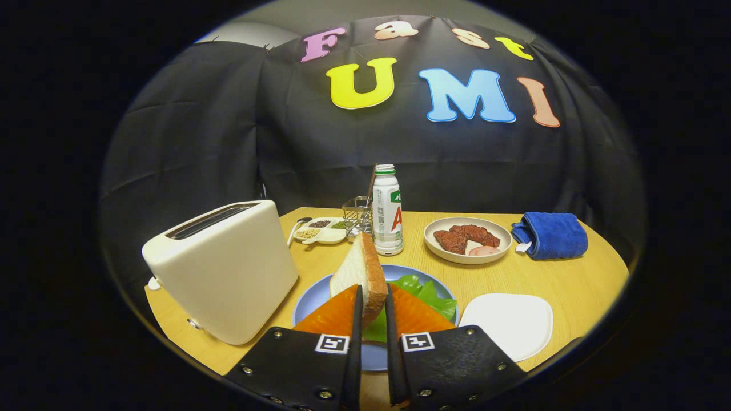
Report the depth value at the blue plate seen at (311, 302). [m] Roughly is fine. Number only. 0.21
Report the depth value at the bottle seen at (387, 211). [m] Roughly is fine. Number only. 0.36
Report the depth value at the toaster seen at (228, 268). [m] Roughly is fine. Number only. 0.14
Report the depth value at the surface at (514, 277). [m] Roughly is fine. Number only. 0.24
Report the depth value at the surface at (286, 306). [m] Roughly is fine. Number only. 0.22
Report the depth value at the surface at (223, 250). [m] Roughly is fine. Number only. 0.14
